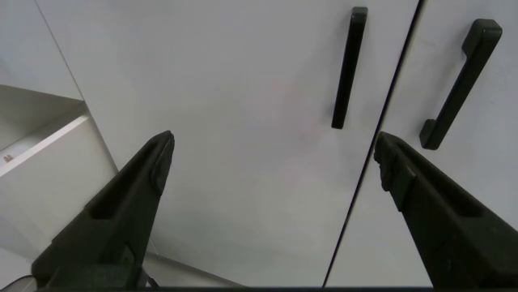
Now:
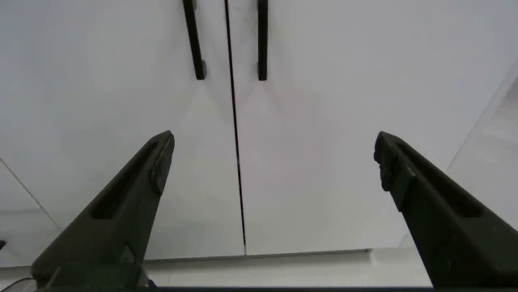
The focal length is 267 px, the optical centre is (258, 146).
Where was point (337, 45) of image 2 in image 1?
out of view
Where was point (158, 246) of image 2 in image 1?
[222, 272]
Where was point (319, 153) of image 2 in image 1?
hidden
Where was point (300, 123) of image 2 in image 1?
hidden
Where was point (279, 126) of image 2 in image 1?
hidden
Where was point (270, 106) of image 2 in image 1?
hidden
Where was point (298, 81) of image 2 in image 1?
[481, 158]
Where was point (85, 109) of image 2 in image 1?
[189, 126]
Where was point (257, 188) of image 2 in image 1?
[359, 262]
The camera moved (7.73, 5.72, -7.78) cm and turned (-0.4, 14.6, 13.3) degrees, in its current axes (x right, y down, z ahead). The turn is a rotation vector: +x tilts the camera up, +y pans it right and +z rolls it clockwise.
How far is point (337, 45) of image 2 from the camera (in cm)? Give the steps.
Same point in image 1: out of view, so can't triangulate
Depth by eye ≈ 33.0 cm
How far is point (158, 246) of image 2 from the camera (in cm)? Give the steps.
Same point in image 1: (222, 272)
Lens distortion: small
Corrected for the turn = (222, 272) rotated by (0.4, -14.6, -13.3) degrees = (182, 290)
Disparity in y = 290 − 246 = 44 px
Pixels from centre = 290 − 146 = 144 px
Depth = (focal length × move down − pixels from centre × move ahead) ÷ disparity = (267 × 5.72 − 144 × (-7.78)) ÷ 44 = (1527.24 − (-1120.32)) ÷ 44 = 2647.56 ÷ 44 = 60.2 cm
